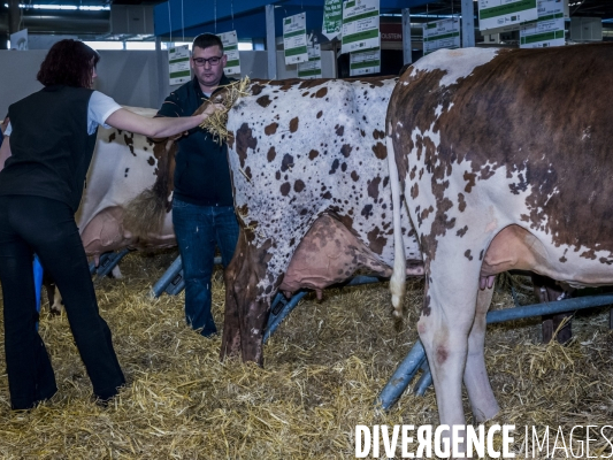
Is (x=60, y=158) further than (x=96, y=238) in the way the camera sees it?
No

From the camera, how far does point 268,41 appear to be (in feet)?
23.8

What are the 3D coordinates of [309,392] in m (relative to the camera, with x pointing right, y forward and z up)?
(0.02, 3.53, -0.74)

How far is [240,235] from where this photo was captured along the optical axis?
4.17 metres

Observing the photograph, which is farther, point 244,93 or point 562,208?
point 244,93

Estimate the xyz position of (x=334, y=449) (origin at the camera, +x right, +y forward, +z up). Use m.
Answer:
(0.11, 3.02, -0.85)

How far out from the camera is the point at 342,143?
383 centimetres

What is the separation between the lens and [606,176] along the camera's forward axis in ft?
8.64

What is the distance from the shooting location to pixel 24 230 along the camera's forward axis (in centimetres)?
346

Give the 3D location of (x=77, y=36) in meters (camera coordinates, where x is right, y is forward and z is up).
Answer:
(-5.67, 19.33, 4.80)

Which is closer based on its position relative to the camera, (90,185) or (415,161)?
(415,161)

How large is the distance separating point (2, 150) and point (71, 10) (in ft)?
49.9

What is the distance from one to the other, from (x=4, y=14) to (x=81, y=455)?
17.6 meters

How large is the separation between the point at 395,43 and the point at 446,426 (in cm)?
509

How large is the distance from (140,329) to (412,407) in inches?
94.8

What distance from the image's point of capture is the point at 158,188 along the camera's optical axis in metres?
5.89

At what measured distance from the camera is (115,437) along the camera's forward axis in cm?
326

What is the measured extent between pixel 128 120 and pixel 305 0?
468cm

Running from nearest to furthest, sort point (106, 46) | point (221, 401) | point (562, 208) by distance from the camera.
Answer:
point (562, 208) → point (221, 401) → point (106, 46)

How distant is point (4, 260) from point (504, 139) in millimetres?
2275

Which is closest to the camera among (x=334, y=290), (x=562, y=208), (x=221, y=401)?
(x=562, y=208)

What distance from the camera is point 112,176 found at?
19.2ft

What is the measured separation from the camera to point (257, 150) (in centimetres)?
394
